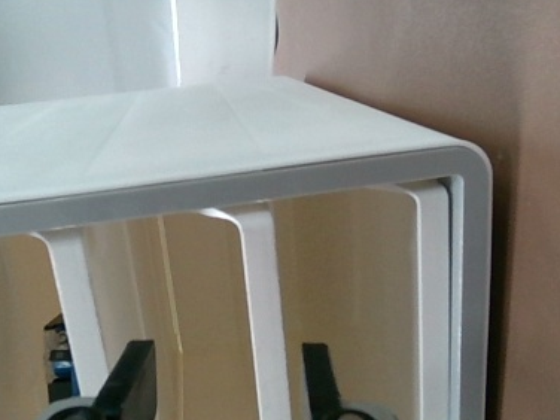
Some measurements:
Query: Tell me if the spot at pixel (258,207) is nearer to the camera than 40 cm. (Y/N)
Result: Y
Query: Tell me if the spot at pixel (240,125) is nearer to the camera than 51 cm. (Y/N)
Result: Y
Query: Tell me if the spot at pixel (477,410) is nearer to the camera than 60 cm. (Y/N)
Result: Y
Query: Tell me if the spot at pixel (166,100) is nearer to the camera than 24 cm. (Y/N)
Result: N
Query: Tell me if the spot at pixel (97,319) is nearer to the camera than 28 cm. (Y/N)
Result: Y
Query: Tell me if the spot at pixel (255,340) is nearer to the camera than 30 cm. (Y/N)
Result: Y
